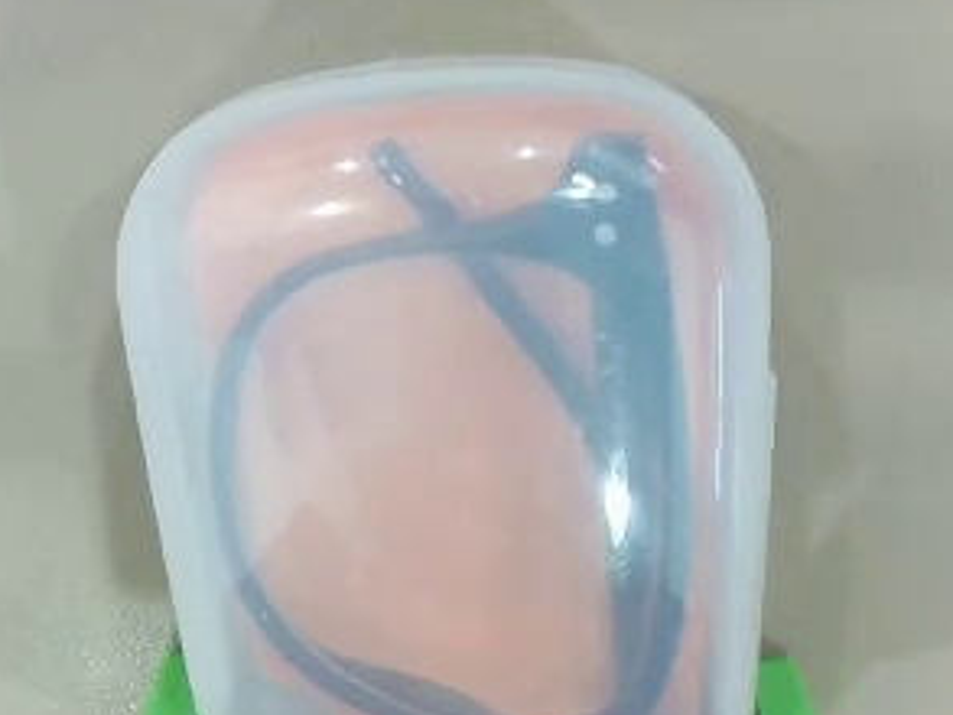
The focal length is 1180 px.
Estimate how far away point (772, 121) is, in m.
0.125
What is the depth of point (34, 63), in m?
0.121
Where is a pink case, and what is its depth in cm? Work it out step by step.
Position in the image: (440, 463)
Endpoints: (174, 594), (759, 594)
Size in the image = 759 - 174 = 585 px
Physical size ≈ 5.9 cm
Distance = focal length · physical size / size in the image = 1180 · 5.9 / 585 = 11.9 cm
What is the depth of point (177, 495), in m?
0.112
